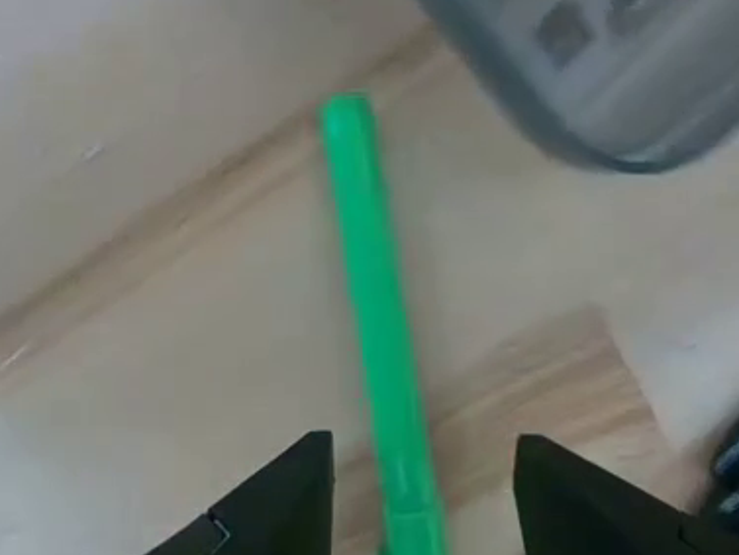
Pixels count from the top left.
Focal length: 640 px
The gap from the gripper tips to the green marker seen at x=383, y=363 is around 0.020 m.
